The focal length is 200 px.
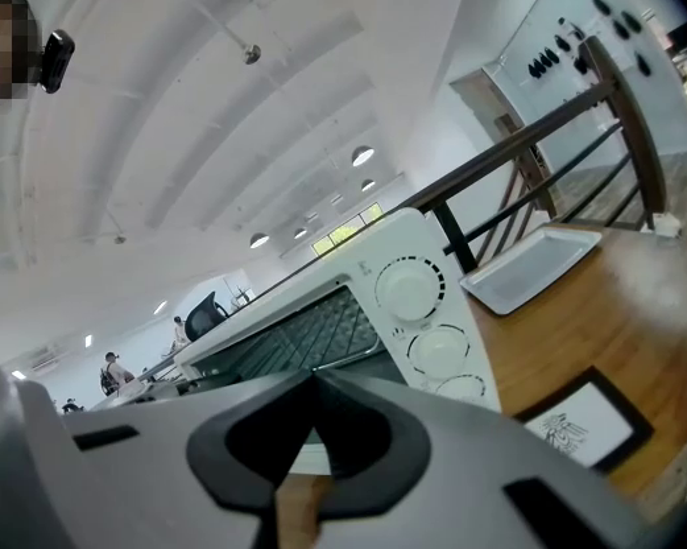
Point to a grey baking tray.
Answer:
[534,268]

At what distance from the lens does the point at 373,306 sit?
0.165 m

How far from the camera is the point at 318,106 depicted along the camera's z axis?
3.055 m

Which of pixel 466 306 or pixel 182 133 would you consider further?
pixel 182 133

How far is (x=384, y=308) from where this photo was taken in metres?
0.161

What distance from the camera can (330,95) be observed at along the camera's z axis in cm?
295.2

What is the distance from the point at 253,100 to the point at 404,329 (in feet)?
12.194

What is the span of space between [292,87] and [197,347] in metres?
3.841

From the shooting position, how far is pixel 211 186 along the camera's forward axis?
10.720 feet

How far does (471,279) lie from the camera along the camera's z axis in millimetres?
511

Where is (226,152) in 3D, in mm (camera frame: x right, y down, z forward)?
(-2026, -2198, 2805)

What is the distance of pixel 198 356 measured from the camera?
243 millimetres

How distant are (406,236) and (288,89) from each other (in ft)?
12.439

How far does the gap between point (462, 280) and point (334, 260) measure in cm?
50.5

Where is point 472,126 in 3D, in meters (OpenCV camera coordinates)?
(2.135, -2.302, 2.494)

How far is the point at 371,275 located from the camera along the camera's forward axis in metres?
0.158

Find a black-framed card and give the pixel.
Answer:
(583,424)

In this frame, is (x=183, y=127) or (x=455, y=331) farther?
(x=183, y=127)

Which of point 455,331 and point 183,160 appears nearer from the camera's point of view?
point 455,331
